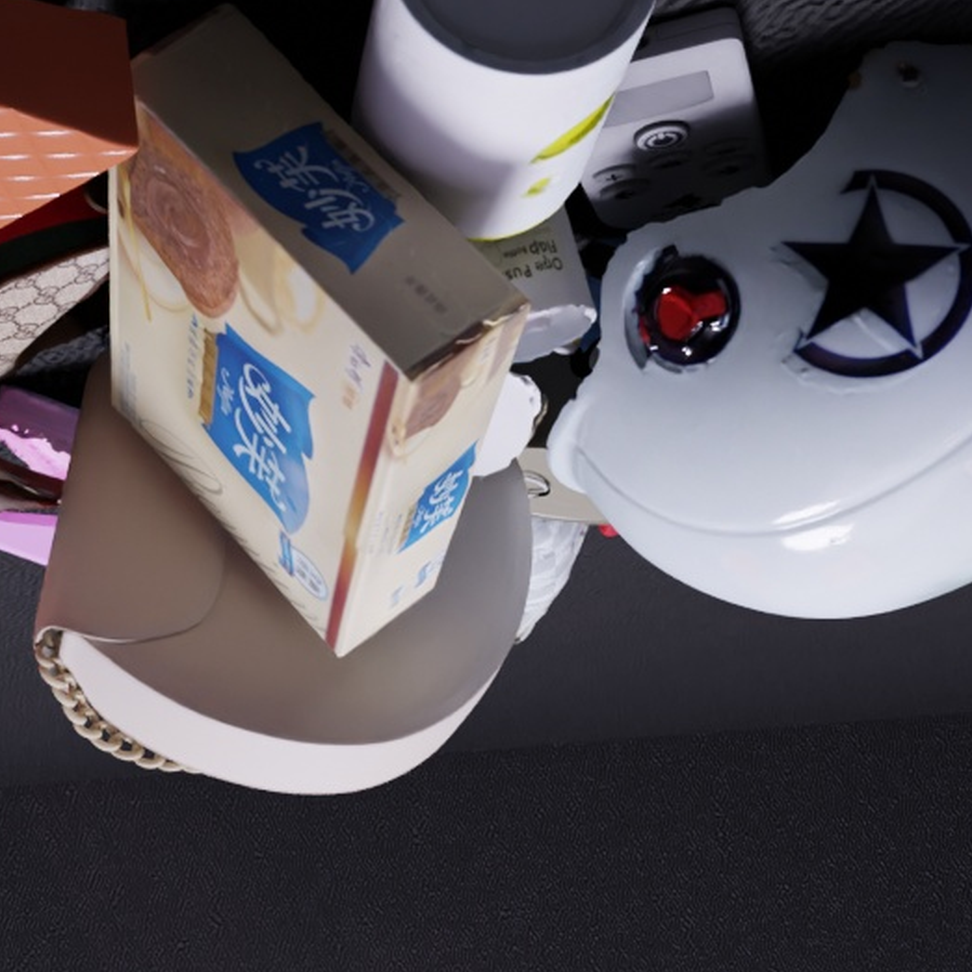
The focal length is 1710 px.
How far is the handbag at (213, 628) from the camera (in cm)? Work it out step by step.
Edge pixels: (56, 528), (515, 645)
Real size: about 21.0 cm
Apparent size = sqrt((515 - 56)^2 + (645 - 528)^2) = 474 px
Distance = focal length * real size / apparent size = 1710 * 21.0 / 474 = 75.8 cm
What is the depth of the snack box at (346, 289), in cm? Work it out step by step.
Edge pixels: (227, 7), (346, 653)
Real size: about 24.1 cm
Apparent size = sqrt((346 - 227)^2 + (653 - 7)^2) = 657 px
Distance = focal length * real size / apparent size = 1710 * 24.1 / 657 = 62.7 cm
